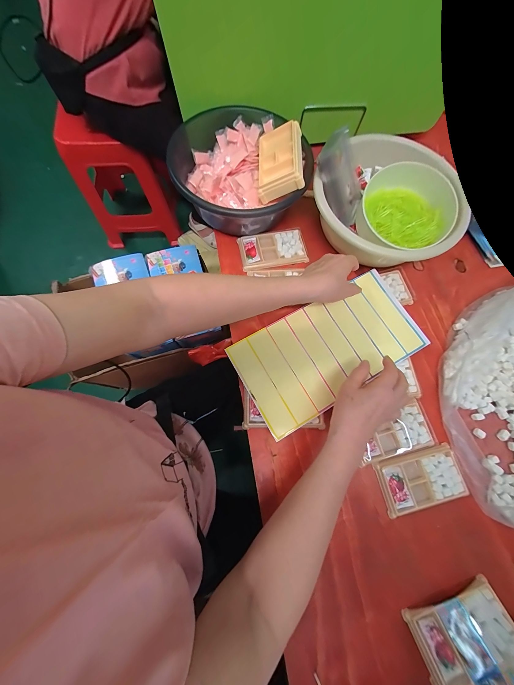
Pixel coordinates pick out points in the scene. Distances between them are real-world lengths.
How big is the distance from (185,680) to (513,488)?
51.4 centimetres

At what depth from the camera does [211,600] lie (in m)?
0.264

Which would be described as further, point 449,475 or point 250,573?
point 449,475

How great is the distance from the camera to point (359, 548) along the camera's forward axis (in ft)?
1.192

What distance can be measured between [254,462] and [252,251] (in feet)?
1.290

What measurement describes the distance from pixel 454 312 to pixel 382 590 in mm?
498

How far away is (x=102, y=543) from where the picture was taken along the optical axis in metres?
0.174

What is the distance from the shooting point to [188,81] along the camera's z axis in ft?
1.644

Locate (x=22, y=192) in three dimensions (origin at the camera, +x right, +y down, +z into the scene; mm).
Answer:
(-1298, -834, 1317)

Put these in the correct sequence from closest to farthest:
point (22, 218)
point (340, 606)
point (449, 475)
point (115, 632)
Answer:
point (115, 632) < point (340, 606) < point (449, 475) < point (22, 218)

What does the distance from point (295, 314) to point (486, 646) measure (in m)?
0.516

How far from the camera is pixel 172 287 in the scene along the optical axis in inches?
11.19

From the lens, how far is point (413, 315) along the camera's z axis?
48.1 centimetres

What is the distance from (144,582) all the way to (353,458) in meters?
0.249

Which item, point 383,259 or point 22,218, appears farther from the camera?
point 22,218

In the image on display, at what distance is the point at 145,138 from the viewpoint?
80.8 cm

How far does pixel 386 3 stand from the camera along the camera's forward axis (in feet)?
1.460

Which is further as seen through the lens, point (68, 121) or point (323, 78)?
point (68, 121)

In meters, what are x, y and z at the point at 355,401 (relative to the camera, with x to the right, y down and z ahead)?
(0.131, 0.078, 0.317)

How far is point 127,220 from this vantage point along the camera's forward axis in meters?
1.076

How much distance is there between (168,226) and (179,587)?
124.8cm

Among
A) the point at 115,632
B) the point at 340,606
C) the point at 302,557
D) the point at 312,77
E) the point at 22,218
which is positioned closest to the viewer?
the point at 115,632

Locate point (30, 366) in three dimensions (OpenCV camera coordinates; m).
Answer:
(-0.171, 0.018, 0.179)
